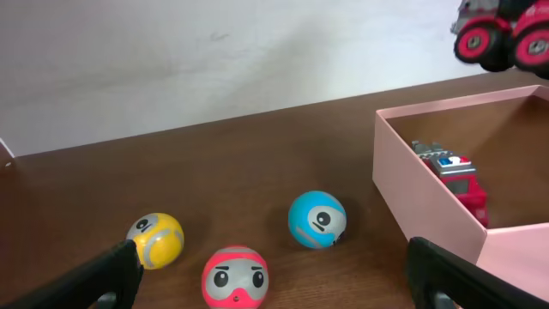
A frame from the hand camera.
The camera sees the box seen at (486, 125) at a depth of 33.3 cm.
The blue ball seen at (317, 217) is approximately 5.6 cm in width.
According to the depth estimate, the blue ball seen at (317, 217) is 26.3 cm from the camera.
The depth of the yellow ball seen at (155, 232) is 27.7 cm.
